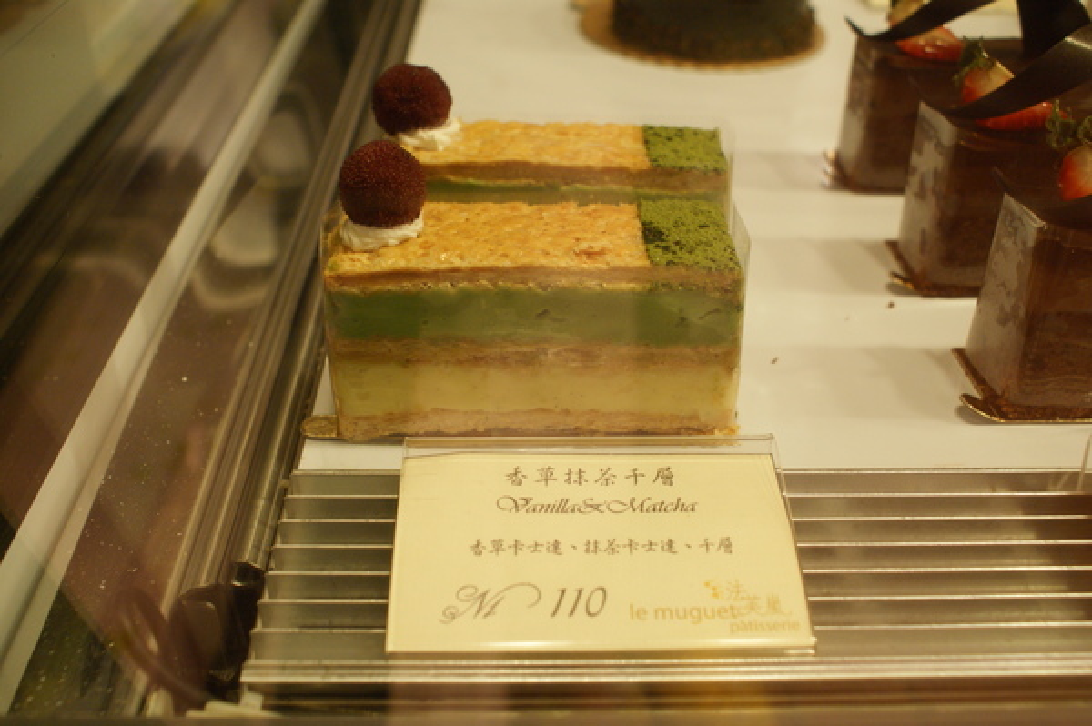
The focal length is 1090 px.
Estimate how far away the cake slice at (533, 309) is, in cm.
29.0
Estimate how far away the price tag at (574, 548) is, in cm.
25.8
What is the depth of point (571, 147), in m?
0.315
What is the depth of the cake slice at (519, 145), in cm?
33.3
